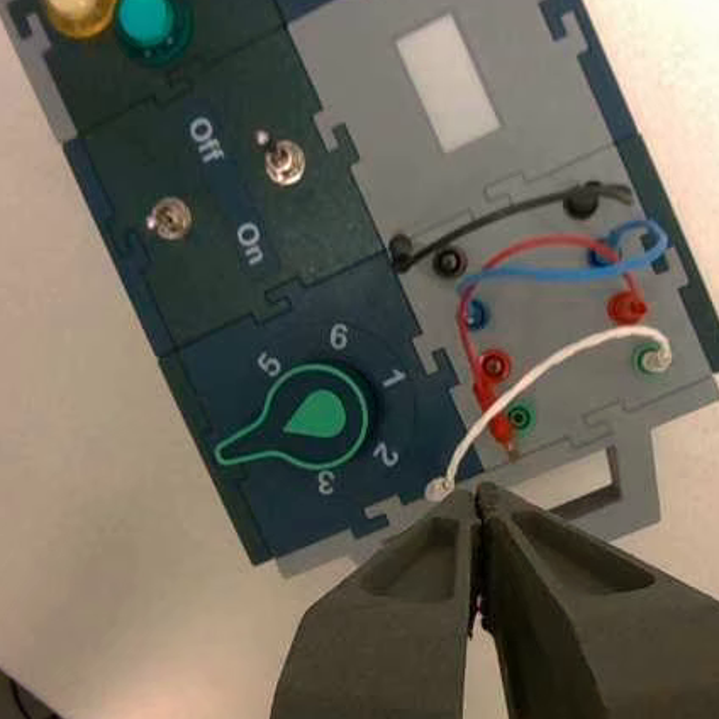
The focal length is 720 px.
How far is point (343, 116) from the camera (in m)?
0.297
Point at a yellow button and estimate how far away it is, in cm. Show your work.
Pixel: (83, 9)
Edges: (44, 7), (114, 7)
Size in the image = 114 - 44 = 70 px
True size: about 2.8 cm
Distance from the camera = focal length * true size / size in the image = 720 * 2.8 / 70 = 28.8 cm
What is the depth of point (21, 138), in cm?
40.4
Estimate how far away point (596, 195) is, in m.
0.286
